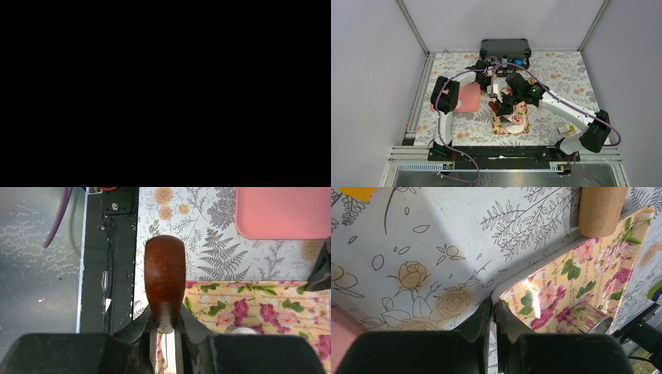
Determine whether the floral board at [565, 276] or the point at [490, 255] is closer to the camera.
Options: the floral board at [565, 276] | the point at [490, 255]
the point at [490, 255]
The point at [348, 255] — depth?
Options: 60 millimetres | 86 millimetres | 41 millimetres | 29 millimetres
86 millimetres
From this vantage point, how far off is the point at [458, 321]?
Options: 79 millimetres | 146 millimetres | 272 millimetres
146 millimetres
checking depth order, the point at [459, 316] or the point at [446, 268] nearer the camera?
Options: the point at [459, 316] | the point at [446, 268]
the point at [446, 268]
Of the point at [496, 264] and the point at [651, 255], which one is farther from the camera?
Options: the point at [651, 255] | the point at [496, 264]
the point at [651, 255]
Can you estimate how far the point at [490, 255] is from the floral board at [565, 276]?
Options: 96 millimetres | 56 millimetres
96 millimetres
